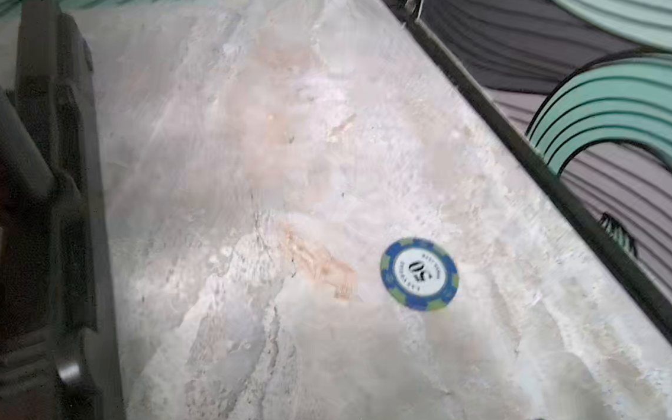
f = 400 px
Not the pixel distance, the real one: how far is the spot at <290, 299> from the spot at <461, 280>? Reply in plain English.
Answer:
Roughly 9.3 cm in a straight line.
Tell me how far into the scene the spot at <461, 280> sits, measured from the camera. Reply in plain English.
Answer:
Close to 21.9 cm.
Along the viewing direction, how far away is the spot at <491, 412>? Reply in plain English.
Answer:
Depth: 17.7 cm.
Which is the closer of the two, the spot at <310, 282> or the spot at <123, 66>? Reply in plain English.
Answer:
The spot at <310, 282>, I think.
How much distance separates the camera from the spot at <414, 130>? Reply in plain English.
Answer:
Around 29.5 cm.
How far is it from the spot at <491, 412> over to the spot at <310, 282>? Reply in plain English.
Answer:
Approximately 9.8 cm.
